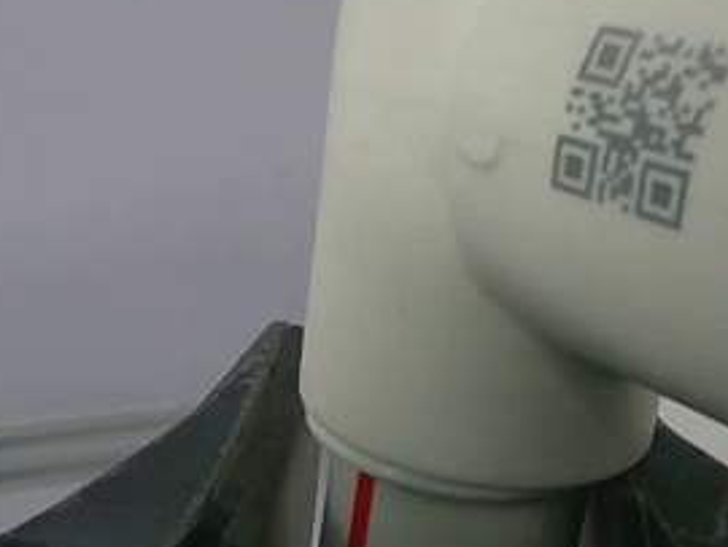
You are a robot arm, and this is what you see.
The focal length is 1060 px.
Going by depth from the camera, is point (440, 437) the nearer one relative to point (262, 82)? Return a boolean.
True

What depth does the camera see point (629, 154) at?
I'd say 7.4 centimeters.

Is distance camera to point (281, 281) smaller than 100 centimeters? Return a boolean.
True

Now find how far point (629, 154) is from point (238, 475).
4.5 centimeters or so.

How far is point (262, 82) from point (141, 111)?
Just about 7.2 centimeters.

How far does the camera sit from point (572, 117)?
Roughly 7.7 centimeters from the viewpoint.

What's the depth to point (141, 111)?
It's 59.4 centimeters away.

